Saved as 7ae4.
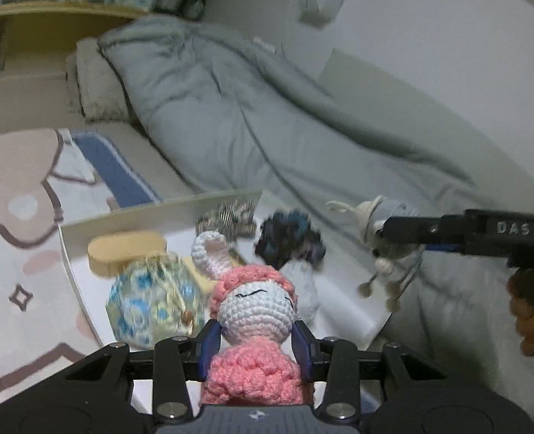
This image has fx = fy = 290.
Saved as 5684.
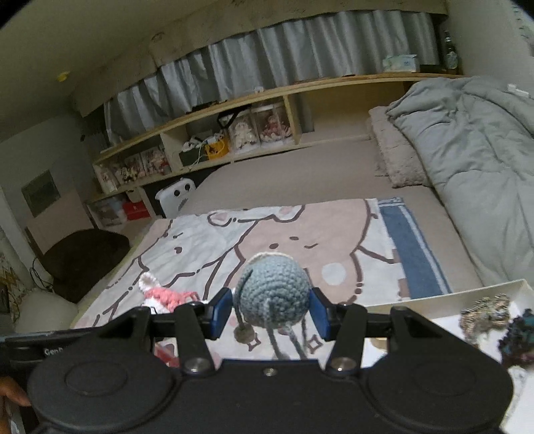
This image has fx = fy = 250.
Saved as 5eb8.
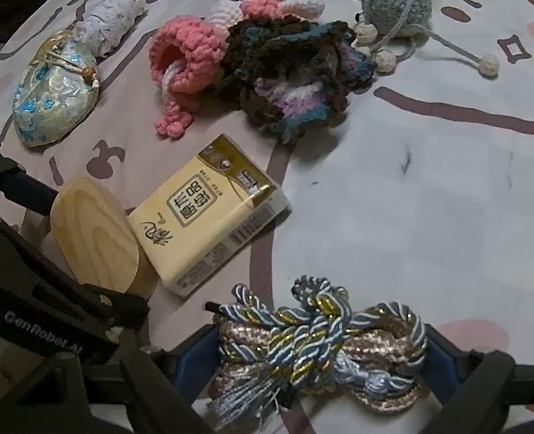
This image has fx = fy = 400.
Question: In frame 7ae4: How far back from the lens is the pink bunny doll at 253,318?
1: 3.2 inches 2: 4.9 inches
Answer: 2

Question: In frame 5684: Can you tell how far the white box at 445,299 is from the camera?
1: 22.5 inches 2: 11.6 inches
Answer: 2

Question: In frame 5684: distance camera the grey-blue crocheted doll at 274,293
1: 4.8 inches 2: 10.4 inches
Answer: 1

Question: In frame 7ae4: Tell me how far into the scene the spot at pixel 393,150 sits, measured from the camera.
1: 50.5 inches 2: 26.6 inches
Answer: 2

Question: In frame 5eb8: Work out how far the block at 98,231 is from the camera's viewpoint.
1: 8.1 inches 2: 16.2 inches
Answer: 1

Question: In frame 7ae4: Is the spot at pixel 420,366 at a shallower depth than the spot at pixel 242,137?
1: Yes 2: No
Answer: 1

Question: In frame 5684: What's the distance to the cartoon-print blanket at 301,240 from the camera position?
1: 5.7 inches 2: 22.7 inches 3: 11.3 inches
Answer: 2

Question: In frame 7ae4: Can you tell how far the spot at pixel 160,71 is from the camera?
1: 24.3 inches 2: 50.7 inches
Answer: 1

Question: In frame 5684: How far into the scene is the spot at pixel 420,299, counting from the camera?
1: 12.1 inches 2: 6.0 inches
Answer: 1

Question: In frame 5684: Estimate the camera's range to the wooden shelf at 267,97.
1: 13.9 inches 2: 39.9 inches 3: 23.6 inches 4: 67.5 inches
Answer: 2

